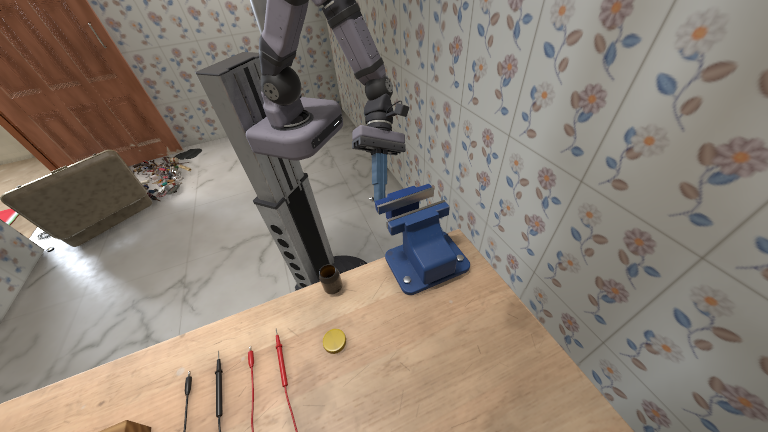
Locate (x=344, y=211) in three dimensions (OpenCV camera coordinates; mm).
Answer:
(-295, -34, 2118)

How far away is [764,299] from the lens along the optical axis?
53.5 centimetres

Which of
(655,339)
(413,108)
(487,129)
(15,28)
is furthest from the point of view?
(15,28)

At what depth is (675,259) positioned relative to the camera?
651mm

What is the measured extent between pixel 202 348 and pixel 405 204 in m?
0.511

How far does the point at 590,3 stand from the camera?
2.114 feet

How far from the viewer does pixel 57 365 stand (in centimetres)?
144.6

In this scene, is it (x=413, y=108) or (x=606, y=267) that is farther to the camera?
(x=413, y=108)

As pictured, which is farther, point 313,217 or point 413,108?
point 413,108

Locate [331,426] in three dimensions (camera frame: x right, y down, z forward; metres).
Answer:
(-0.084, 0.338, 0.456)

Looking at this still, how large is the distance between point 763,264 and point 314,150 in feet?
3.296

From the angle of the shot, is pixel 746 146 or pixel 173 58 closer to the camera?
pixel 746 146

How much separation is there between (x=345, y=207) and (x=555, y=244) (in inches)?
58.19

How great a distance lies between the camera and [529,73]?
0.851 meters

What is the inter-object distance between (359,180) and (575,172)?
5.725 feet

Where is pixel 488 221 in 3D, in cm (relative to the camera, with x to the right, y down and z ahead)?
(48.0, 2.5, 130.3)

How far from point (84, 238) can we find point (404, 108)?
2658mm

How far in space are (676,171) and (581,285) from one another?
0.460 meters

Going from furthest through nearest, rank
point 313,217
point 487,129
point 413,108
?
point 413,108 > point 313,217 > point 487,129

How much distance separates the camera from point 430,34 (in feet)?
4.118

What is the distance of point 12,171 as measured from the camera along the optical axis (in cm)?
291.2

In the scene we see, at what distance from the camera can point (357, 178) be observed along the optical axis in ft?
7.874

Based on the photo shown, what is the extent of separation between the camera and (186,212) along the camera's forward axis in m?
2.242
